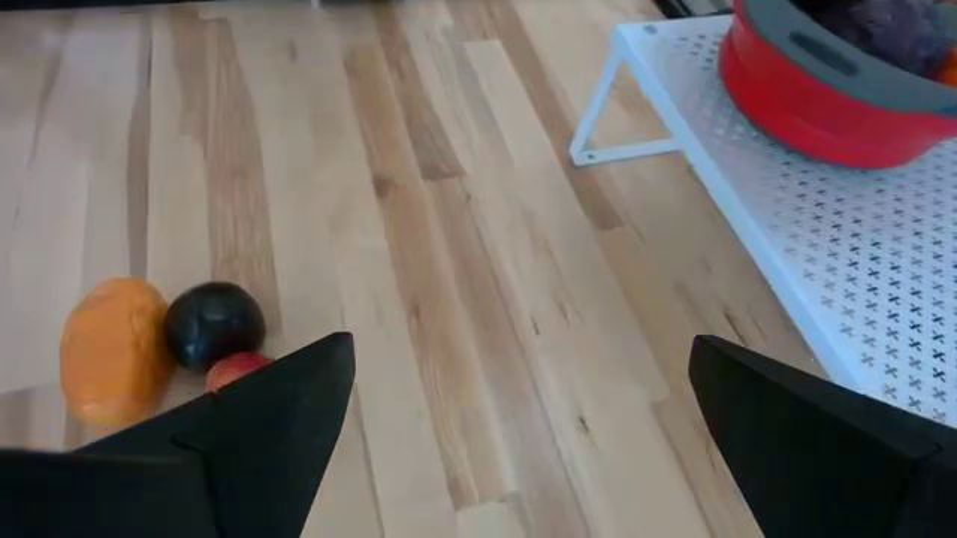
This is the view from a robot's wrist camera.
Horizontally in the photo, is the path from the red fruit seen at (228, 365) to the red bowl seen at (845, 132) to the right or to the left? right
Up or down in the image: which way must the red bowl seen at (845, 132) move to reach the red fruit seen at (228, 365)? down
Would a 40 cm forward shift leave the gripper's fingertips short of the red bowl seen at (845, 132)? No
